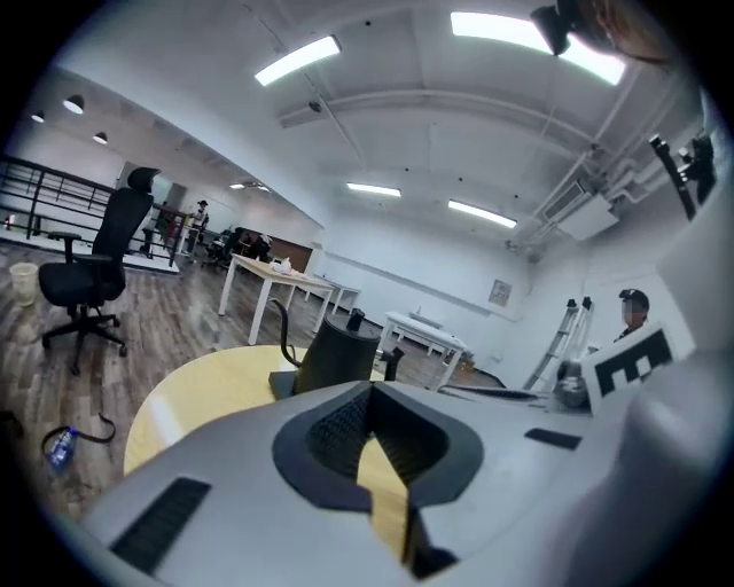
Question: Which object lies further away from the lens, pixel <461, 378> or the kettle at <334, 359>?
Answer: pixel <461, 378>

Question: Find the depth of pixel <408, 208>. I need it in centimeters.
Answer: about 444 cm

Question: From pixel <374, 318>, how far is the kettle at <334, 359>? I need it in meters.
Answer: about 4.64 m

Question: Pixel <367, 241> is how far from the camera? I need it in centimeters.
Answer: about 504 cm

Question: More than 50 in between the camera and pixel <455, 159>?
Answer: yes

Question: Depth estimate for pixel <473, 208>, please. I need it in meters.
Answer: about 2.67 m

